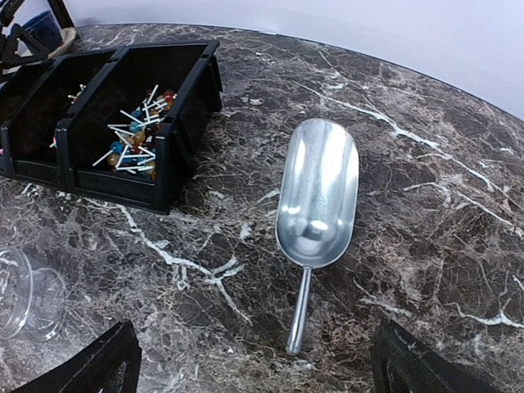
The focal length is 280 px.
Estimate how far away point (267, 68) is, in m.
0.355
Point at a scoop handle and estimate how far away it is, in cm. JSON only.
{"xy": [293, 347], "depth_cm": 17.9}
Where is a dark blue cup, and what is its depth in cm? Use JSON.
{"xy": [42, 28], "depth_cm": 40.8}
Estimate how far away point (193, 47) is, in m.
0.268
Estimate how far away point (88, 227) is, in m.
0.253
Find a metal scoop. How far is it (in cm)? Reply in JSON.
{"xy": [317, 205], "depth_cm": 20.2}
